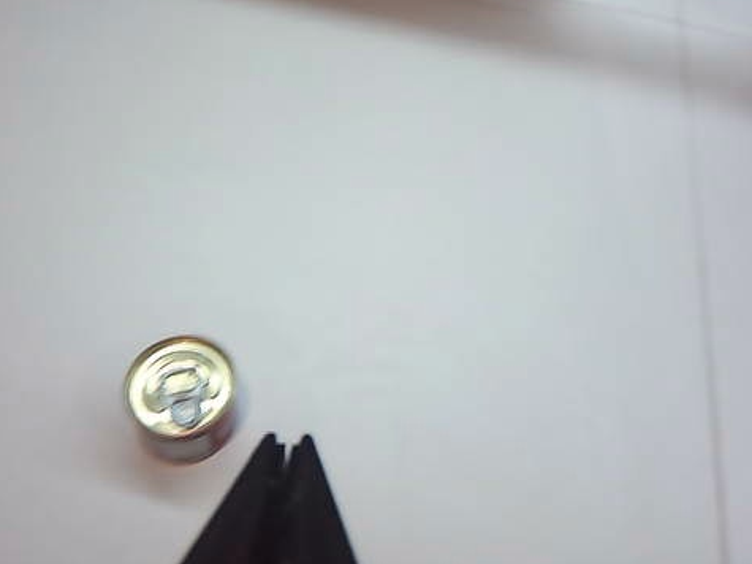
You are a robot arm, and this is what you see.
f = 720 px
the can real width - 2.1 inches.
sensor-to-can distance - 14.3 inches.
